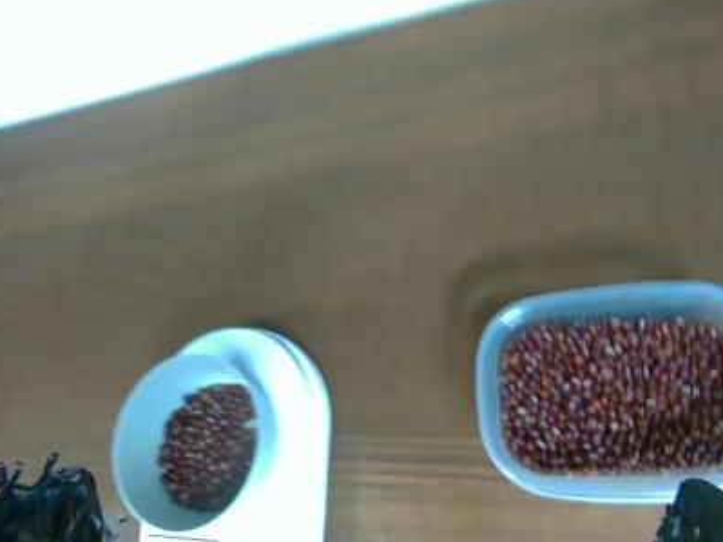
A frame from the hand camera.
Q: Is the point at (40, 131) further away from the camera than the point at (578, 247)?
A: yep
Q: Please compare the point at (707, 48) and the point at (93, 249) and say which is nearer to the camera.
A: the point at (707, 48)
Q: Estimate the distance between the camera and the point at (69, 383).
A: 57 cm
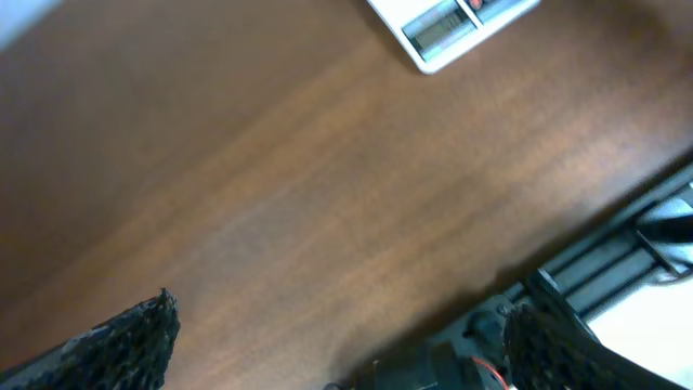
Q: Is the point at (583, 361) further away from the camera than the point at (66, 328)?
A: nope
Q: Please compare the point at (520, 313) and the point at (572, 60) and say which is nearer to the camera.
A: the point at (520, 313)
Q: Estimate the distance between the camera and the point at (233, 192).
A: 42 cm
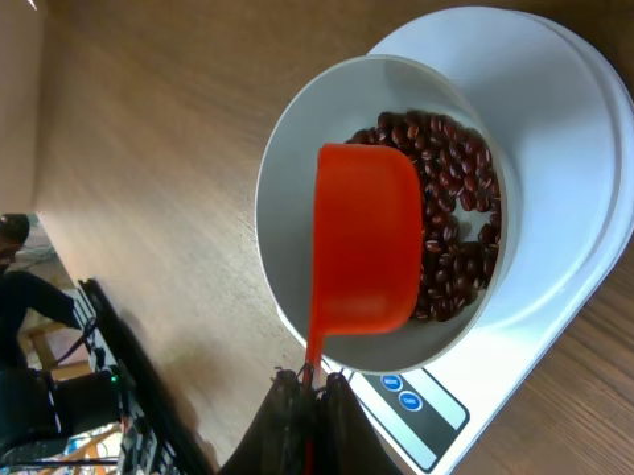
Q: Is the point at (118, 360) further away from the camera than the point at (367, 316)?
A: yep
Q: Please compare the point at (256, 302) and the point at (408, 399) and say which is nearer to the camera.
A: the point at (408, 399)
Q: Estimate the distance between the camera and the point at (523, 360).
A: 18 cm
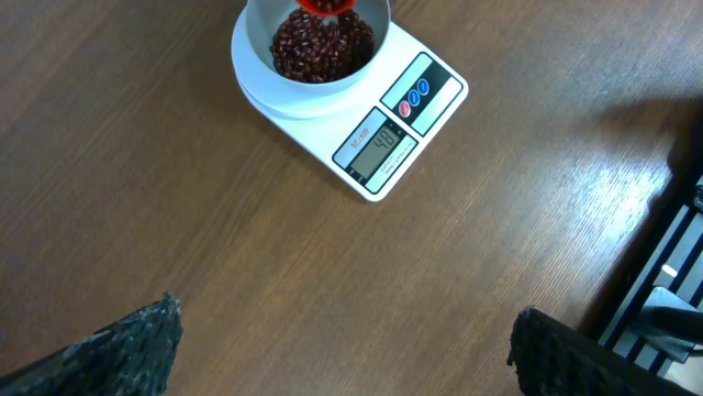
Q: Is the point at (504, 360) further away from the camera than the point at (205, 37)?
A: nope
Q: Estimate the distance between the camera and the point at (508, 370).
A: 33 cm
